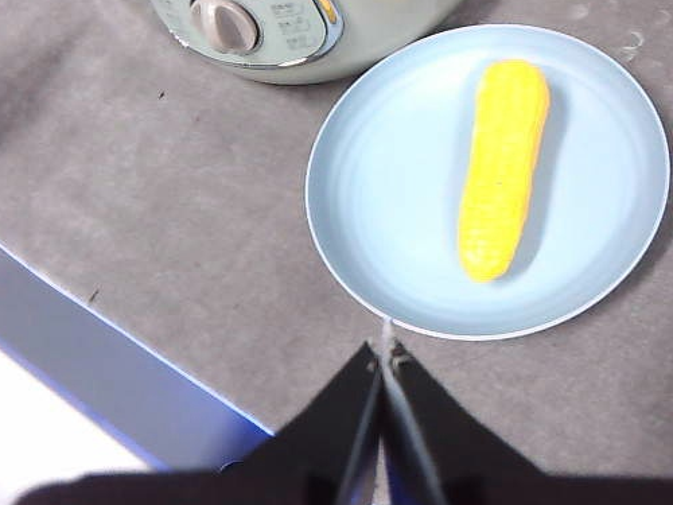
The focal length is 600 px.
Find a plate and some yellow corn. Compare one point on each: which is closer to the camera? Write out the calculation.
Plate: pixel (389, 158), depth: about 37.7 cm
Yellow corn: pixel (512, 104), depth: about 33.3 cm
Depths: 33.3 < 37.7
Answer: yellow corn
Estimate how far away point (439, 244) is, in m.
0.345
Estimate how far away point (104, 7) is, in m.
0.514
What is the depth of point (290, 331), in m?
0.350
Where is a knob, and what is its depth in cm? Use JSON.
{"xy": [225, 23], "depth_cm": 34.0}
